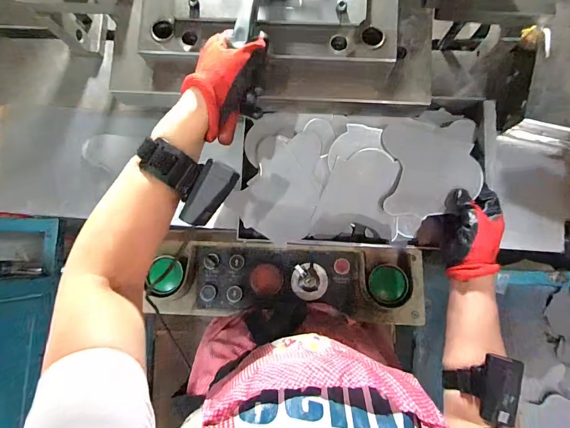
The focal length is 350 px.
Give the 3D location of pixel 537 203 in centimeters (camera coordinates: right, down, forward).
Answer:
(42.9, -1.7, 59.6)

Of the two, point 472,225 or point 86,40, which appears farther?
point 86,40

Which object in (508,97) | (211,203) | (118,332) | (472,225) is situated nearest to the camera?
(118,332)

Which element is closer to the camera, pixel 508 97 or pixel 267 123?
pixel 267 123

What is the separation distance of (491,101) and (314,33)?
0.32 meters

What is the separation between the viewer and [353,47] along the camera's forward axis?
432mm

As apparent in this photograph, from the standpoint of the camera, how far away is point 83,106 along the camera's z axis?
0.64 m

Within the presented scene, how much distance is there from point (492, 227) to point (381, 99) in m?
0.23

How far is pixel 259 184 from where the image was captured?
538 mm

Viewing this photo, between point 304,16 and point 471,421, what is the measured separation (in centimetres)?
51.6

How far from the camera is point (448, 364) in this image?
0.45 m

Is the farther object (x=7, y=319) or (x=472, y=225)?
(x=7, y=319)

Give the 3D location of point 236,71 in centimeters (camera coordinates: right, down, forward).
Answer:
(-5.0, -14.6, 35.9)

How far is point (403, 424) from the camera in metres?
0.27

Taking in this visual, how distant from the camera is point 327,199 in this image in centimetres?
52.7

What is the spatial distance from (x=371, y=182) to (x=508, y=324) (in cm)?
80.1

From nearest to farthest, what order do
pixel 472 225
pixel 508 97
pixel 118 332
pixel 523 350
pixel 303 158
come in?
pixel 118 332, pixel 472 225, pixel 303 158, pixel 508 97, pixel 523 350

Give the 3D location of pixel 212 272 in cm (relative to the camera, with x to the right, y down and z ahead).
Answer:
(-13.9, 11.1, 67.2)

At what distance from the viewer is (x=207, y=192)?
352mm

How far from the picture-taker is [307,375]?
0.948 ft

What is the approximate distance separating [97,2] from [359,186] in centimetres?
46.0

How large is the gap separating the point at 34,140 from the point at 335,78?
1.829ft

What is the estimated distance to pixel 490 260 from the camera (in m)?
0.45
